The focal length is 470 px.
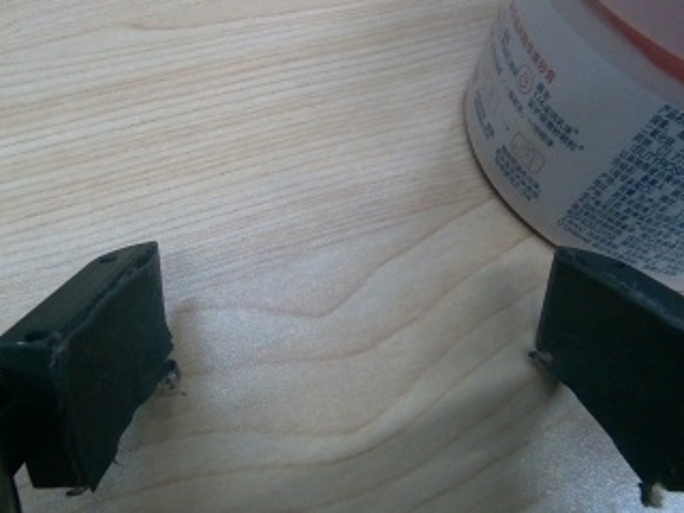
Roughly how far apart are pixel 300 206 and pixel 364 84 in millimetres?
46

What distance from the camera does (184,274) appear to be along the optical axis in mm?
104

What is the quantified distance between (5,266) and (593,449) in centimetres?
13.2

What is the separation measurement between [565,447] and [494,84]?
0.079 meters

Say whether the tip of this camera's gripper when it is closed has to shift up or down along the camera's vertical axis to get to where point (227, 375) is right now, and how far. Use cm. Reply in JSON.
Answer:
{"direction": "down", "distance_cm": 1.7}

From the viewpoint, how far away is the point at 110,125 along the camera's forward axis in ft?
0.402

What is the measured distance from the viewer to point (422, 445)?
92 millimetres

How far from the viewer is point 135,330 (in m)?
0.073

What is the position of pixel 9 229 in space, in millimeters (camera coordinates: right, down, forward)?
(-80, -6, 106)

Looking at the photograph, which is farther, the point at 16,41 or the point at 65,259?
the point at 16,41

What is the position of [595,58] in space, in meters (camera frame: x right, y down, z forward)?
(0.043, -0.033, 0.081)

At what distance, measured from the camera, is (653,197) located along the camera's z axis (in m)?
0.088

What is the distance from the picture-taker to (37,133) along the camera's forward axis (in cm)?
11.9

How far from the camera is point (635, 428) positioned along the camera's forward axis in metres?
0.073

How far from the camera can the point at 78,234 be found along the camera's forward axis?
0.352ft

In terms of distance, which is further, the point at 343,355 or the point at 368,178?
the point at 368,178

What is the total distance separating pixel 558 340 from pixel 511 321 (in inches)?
0.72

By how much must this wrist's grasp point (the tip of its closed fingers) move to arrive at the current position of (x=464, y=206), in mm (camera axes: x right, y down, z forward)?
(29, -20, 4)

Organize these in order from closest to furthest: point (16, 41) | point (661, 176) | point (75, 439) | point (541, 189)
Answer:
point (75, 439) → point (661, 176) → point (541, 189) → point (16, 41)

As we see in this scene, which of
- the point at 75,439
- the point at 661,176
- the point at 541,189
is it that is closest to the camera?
the point at 75,439

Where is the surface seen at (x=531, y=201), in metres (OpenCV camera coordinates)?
(0.043, -0.013, 0.109)

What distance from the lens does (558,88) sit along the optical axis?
9.0 centimetres

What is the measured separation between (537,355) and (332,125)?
7.7cm

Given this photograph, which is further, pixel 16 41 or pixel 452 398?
pixel 16 41

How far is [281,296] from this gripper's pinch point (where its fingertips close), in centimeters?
1.8

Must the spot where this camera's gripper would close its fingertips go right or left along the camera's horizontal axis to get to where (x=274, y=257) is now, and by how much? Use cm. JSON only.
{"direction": "left", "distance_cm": 1.8}
